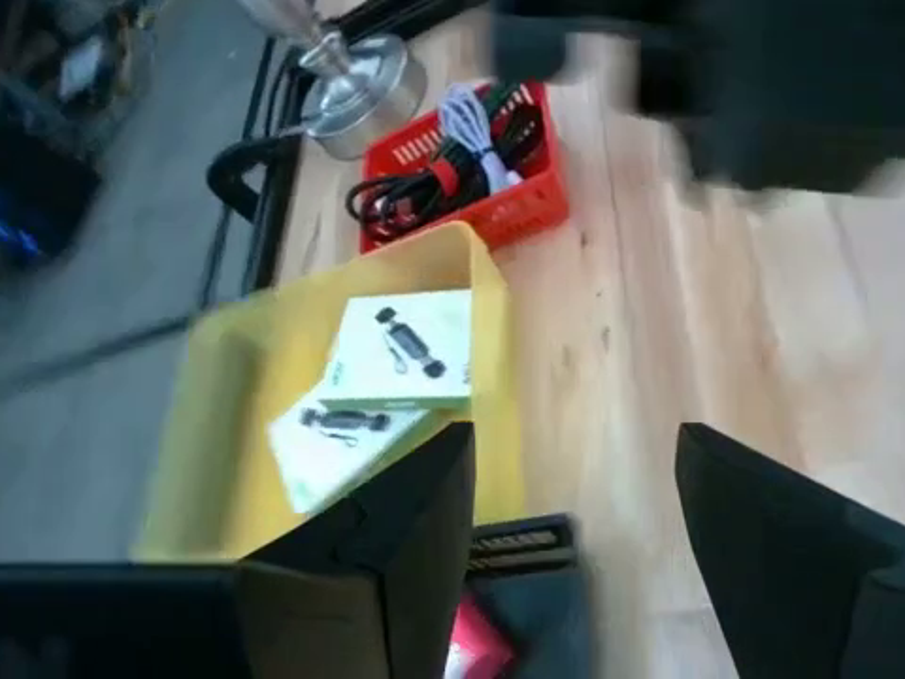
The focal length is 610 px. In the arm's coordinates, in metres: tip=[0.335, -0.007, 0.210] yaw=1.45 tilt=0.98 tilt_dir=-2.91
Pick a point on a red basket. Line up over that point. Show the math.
Red basket: pixel (526, 208)
Going straight down, the gripper lands at: (768, 610)
Gap right in the image ~ -0.096 m
Gap up in the image ~ 0.247 m
Image right, in the arm's axes = (cos(yaw), sin(yaw)) = (cos(1.45), sin(1.45)) = (0.121, 0.993)
Image up, in the arm's axes = (-sin(yaw), cos(yaw)) = (-0.993, 0.121)
Move = gap right * image right + gap up * image up = -0.096 * (0.121, 0.993) + 0.247 * (-0.993, 0.121) = (-0.257, -0.065) m
Target = tip + move = (0.335, -0.007) + (-0.257, -0.065) = (0.078, -0.072) m
Distance to move = sqrt((-0.257)**2 + (-0.065)**2) = 0.265 m
Already lined up (within 0.02 m)? 0.265 >= 0.02, so no
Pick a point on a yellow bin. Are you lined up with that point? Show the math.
Yellow bin: pixel (221, 512)
Going straight down, the gripper lands at: (768, 610)
Gap right in the image ~ -0.364 m
Gap up in the image ~ 0.088 m
Image right, in the arm's axes = (cos(yaw), sin(yaw)) = (cos(1.45), sin(1.45)) = (0.121, 0.993)
Image up, in the arm's axes = (-sin(yaw), cos(yaw)) = (-0.993, 0.121)
Move = gap right * image right + gap up * image up = -0.364 * (0.121, 0.993) + 0.088 * (-0.993, 0.121) = (-0.131, -0.351) m
Target = tip + move = (0.335, -0.007) + (-0.131, -0.351) = (0.204, -0.358) m
Distance to move = sqrt((-0.131)**2 + (-0.351)**2) = 0.375 m
Lined up (within 0.02 m)? 0.375 >= 0.02, so no
